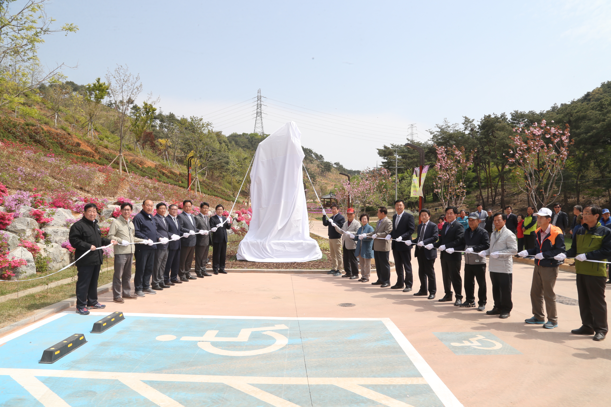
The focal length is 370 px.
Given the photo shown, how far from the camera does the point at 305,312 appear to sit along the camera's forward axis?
646cm

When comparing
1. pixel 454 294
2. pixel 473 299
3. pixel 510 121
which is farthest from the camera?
pixel 510 121

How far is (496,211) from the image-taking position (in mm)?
36219

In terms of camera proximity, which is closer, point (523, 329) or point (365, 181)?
point (523, 329)

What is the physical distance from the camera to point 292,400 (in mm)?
3424

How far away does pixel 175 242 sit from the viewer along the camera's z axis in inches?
334

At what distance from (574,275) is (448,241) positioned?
5.37 metres

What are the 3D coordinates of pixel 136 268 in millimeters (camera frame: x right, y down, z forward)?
(-3410, 1306, 7484)

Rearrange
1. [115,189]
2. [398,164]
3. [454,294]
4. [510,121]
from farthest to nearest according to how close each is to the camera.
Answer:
[398,164] → [510,121] → [115,189] → [454,294]

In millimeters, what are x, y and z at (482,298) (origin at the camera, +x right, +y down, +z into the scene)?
(3172, 1700, 6680)

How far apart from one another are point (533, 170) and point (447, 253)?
2150 cm

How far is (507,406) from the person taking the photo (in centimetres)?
335

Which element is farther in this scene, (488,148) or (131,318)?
(488,148)

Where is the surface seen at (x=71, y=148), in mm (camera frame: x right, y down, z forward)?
(-17028, -4003, 27016)

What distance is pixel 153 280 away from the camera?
26.5ft

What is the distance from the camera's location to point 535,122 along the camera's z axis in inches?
778

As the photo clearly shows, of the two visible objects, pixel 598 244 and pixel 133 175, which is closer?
pixel 598 244

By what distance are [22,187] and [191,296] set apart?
35.1 ft

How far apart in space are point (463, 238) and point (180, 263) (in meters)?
6.54

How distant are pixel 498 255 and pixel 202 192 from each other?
3398 centimetres

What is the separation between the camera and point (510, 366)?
418 centimetres

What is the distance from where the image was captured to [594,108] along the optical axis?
25.5 meters

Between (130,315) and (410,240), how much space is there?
5.67 meters
